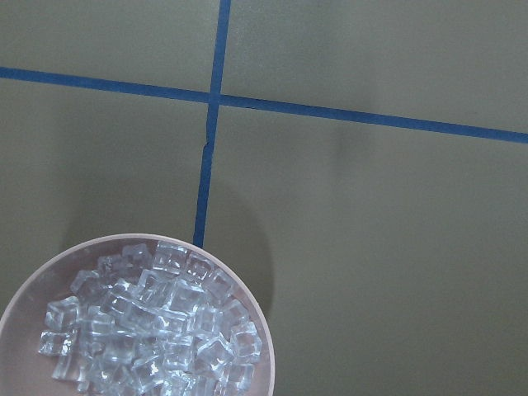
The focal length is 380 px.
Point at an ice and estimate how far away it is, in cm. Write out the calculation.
Position in the image: (61, 315)
Edge pixels: (61, 300), (61, 331)
Apparent size = 331 - 300 = 31 px
True size ≈ 2.5 cm
Distance from the camera = focal length * true size / apparent size = 380 * 2.5 / 31 = 30.6 cm
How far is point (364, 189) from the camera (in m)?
0.38
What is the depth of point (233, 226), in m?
0.37
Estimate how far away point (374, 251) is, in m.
0.38
